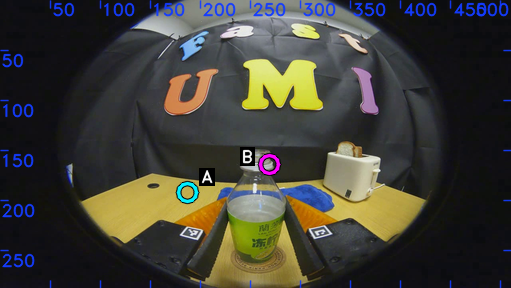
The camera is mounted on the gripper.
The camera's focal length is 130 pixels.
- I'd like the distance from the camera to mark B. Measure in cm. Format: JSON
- {"answer_cm": 11.9}
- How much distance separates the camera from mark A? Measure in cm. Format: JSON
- {"answer_cm": 37.6}
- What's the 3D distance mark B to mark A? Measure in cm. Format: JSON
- {"answer_cm": 39.5}
